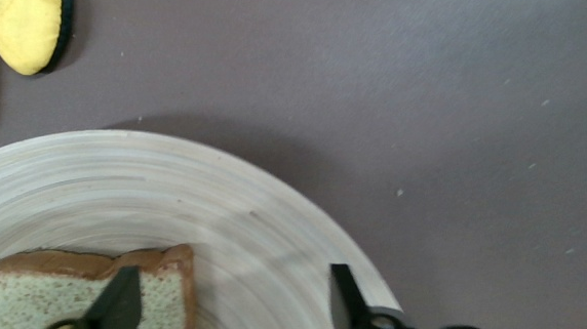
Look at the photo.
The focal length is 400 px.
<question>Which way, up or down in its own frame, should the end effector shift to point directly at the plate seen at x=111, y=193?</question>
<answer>In gripper coordinates, the vertical direction toward the plate seen at x=111, y=193 is up.</answer>
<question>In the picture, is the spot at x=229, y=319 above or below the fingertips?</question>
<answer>In the picture, the spot at x=229, y=319 is below the fingertips.</answer>
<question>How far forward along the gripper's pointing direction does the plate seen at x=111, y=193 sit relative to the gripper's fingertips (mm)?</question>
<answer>28 millimeters along the approach axis.</answer>
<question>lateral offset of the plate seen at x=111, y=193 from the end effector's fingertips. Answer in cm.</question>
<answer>Roughly 6.0 centimeters left for the plate seen at x=111, y=193.</answer>
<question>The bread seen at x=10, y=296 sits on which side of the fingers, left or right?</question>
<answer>My answer: left.</answer>
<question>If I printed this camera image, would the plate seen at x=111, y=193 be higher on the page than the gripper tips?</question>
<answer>Yes.</answer>
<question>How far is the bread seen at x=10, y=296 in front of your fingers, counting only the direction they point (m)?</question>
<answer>The bread seen at x=10, y=296: 0.023 meters.</answer>
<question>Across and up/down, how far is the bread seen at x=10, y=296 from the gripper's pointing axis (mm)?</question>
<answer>Aligning the claw with the bread seen at x=10, y=296 in the end effector's frame takes 109 millimeters left and 21 millimeters down.</answer>
